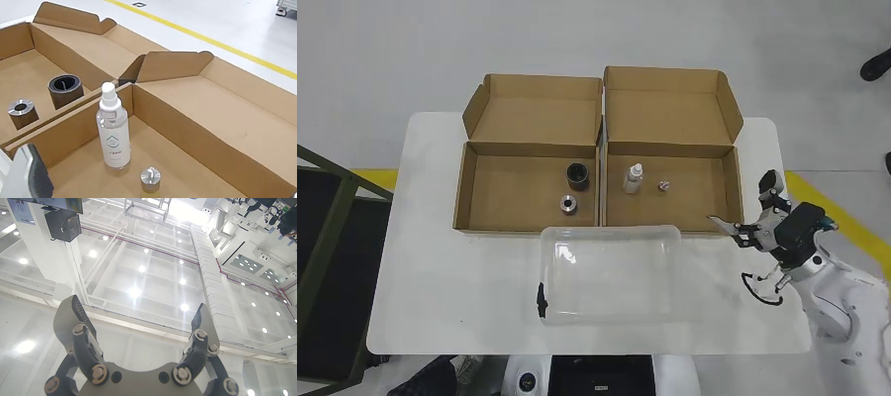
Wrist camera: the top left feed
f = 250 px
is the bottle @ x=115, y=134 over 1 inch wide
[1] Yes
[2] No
[1]
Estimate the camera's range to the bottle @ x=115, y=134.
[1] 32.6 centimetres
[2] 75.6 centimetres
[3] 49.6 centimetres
[1]
